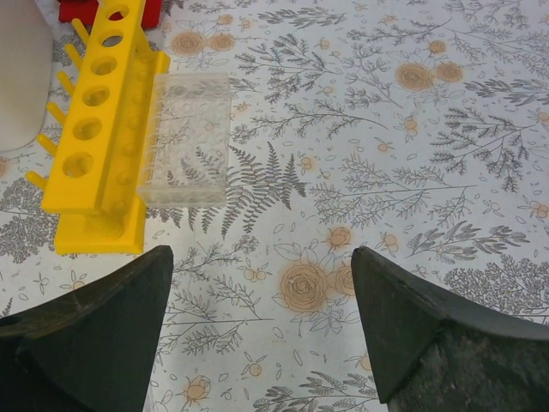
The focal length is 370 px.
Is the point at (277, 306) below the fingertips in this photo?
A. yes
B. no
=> A
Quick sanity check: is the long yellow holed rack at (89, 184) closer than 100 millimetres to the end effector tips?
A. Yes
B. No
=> B
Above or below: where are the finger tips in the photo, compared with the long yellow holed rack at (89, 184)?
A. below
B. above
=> A
